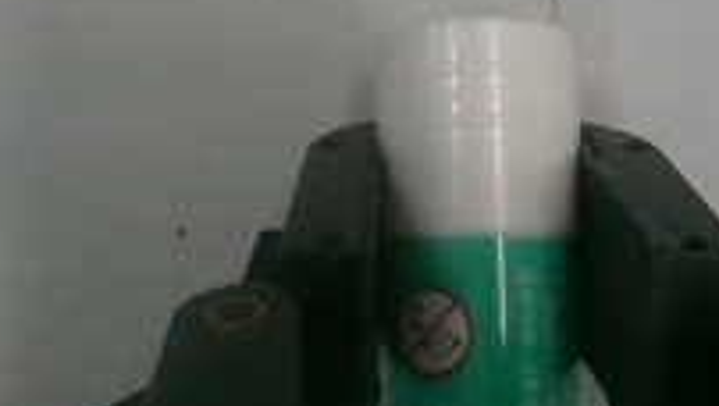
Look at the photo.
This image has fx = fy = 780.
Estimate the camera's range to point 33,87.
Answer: 0.112 m
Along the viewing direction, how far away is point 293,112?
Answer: 0.111 m
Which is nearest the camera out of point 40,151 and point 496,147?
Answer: Point 496,147
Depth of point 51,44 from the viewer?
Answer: 0.112 m
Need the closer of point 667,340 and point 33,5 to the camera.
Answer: Point 667,340
